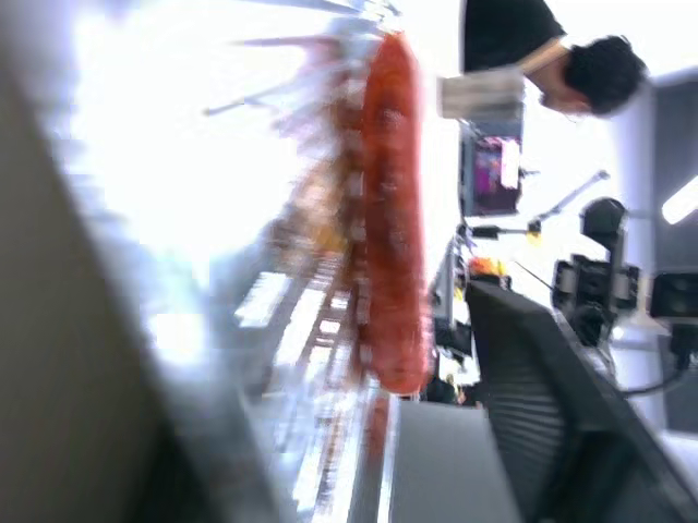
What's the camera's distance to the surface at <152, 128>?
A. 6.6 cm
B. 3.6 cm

A

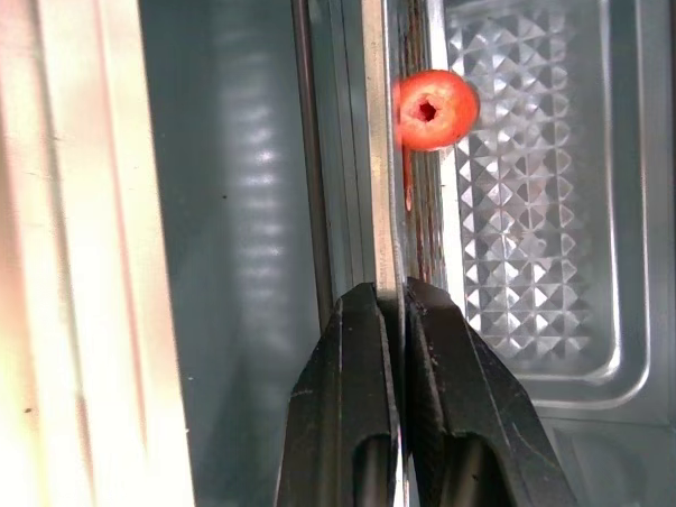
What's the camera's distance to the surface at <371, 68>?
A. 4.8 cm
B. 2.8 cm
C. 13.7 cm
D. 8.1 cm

D

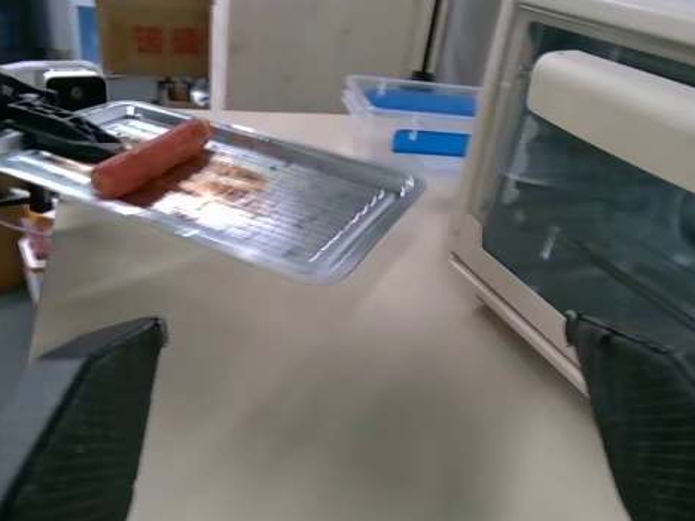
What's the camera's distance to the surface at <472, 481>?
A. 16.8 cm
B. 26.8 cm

B

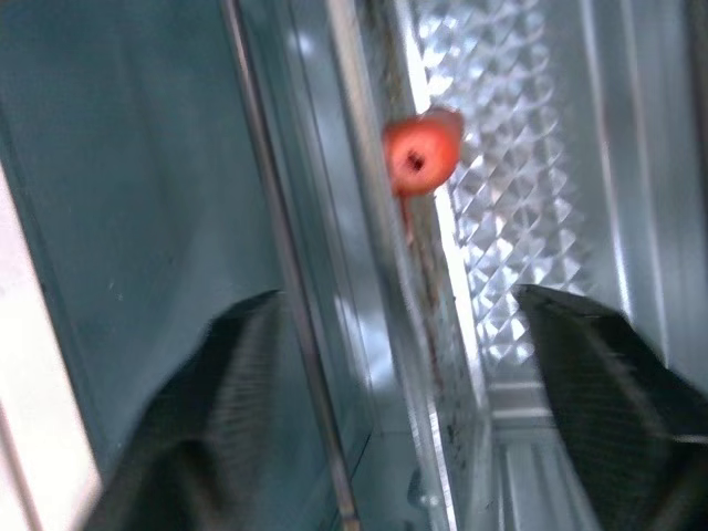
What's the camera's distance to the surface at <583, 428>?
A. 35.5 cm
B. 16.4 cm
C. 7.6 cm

C

